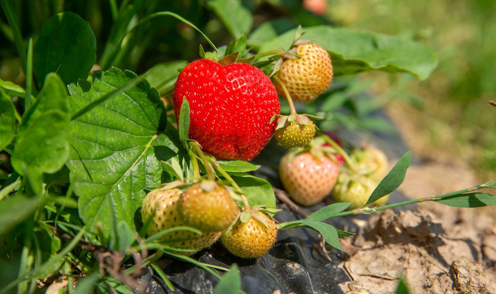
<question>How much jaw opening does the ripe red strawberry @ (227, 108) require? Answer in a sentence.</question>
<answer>The width of the ripe red strawberry @ (227, 108) is 37mm.</answer>
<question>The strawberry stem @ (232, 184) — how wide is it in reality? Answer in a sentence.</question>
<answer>Edge to edge, the strawberry stem @ (232, 184) spans 2mm.</answer>
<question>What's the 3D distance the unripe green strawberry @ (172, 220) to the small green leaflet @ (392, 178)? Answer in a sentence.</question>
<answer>Between the unripe green strawberry @ (172, 220) and the small green leaflet @ (392, 178), the distance is 87mm.</answer>
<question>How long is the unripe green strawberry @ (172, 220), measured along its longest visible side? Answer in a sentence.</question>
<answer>Lengthwise, the unripe green strawberry @ (172, 220) comes in at around 27mm.</answer>
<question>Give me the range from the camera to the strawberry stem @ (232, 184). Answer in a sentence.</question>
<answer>The strawberry stem @ (232, 184) sits 231mm from the camera.</answer>
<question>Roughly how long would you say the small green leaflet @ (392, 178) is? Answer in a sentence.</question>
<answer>Measured end to end, the small green leaflet @ (392, 178) is approximately 27mm.</answer>
